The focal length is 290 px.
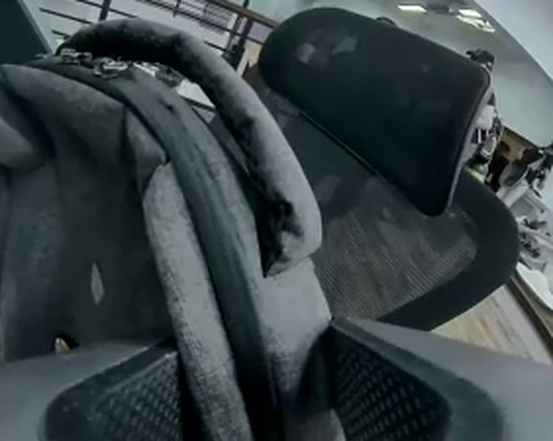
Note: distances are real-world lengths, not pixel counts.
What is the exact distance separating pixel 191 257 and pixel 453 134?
0.283m

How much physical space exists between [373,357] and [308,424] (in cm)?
3.7

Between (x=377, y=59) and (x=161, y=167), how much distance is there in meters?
0.350

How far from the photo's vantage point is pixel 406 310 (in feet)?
1.005

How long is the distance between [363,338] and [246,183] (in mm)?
60

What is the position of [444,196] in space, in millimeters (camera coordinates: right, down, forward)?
(175, -21, 286)

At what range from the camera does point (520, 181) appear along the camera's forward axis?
12.155ft

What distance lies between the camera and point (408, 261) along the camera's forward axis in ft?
1.041

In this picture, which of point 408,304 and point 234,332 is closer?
point 234,332

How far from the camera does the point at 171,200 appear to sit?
8.6 cm

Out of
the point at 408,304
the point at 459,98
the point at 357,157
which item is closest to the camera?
the point at 459,98

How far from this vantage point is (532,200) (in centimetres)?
386.1

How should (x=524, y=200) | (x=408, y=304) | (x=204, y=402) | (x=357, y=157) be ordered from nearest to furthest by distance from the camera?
(x=204, y=402) < (x=408, y=304) < (x=357, y=157) < (x=524, y=200)

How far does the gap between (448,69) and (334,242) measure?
9.56 inches

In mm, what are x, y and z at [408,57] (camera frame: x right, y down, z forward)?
(163, -194, 310)

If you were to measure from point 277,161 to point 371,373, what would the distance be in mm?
71

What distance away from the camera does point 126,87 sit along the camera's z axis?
3.75 inches

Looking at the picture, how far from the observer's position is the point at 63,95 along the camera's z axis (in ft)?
0.312

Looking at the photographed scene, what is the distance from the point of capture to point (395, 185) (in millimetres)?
330

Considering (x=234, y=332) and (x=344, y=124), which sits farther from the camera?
(x=344, y=124)

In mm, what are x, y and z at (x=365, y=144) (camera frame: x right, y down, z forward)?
(112, -94, 354)

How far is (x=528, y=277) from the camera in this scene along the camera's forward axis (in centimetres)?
67.2

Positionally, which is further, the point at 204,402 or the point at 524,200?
the point at 524,200
